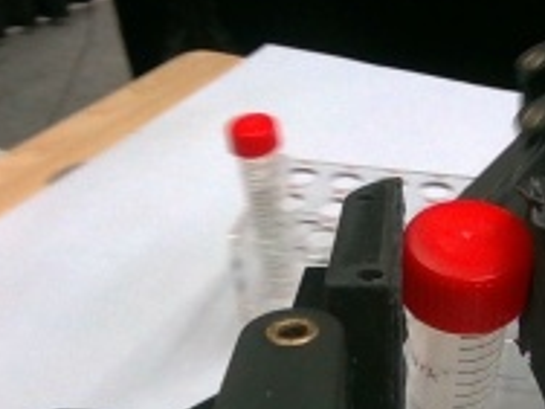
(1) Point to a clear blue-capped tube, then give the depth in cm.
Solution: This photo doesn't show any clear blue-capped tube.
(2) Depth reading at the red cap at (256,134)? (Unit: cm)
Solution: Maybe 26.7 centimetres.
